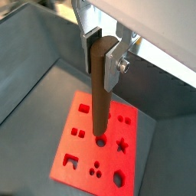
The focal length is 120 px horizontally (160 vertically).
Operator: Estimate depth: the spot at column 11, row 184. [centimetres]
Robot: 35.7 centimeters from the camera.
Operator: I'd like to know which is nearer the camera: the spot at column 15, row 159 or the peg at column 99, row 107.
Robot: The peg at column 99, row 107 is in front.
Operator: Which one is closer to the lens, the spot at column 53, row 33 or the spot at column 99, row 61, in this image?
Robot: The spot at column 99, row 61, it seems.
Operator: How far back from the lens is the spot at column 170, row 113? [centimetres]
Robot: Around 42.0 centimeters.
